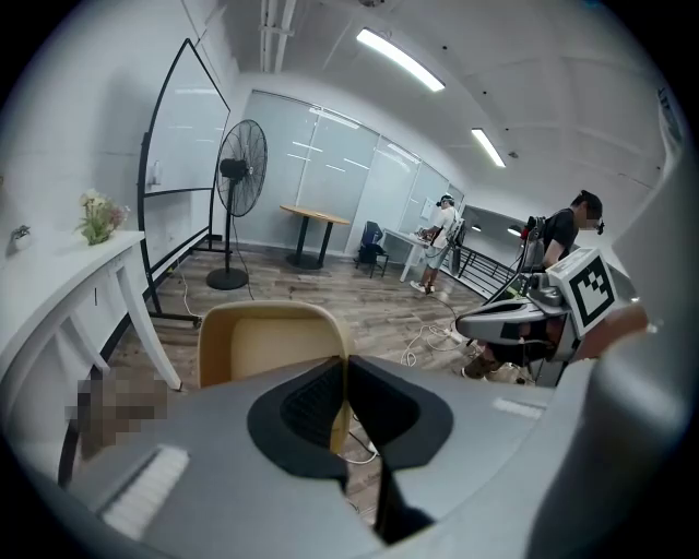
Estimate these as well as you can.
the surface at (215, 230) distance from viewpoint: 2.19 meters
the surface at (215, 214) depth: 2.09 meters
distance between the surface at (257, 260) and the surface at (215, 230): 1.03 meters
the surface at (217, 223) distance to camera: 2.16 meters
